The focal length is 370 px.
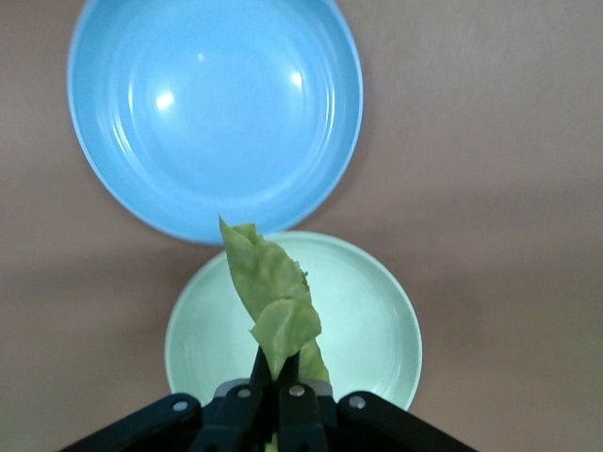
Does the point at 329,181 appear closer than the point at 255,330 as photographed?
No

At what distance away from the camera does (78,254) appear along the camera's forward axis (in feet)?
1.013

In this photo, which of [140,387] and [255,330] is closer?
[255,330]

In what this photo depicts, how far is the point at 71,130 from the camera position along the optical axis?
287mm

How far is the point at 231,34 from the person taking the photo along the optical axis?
269mm

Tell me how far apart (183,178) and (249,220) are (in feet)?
0.207

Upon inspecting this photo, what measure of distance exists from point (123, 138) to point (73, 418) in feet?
0.893

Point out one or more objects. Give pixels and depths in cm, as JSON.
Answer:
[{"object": "mint plate", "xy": [372, 321], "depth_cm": 31.1}, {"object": "green leaf", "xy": [268, 293], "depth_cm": 14.3}]

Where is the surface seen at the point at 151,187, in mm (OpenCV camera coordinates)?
(-122, -32, 289)

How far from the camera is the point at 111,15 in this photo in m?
0.261

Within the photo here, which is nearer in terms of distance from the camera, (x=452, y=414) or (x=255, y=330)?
(x=255, y=330)

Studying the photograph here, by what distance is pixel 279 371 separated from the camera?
0.131 metres

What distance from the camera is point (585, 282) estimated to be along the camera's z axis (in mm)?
309

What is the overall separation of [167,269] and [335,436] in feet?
0.799

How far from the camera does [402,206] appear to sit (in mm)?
297

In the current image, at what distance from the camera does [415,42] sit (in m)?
0.270

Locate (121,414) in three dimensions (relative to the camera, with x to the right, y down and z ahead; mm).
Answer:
(-173, 177, 341)

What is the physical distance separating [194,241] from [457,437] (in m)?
0.305
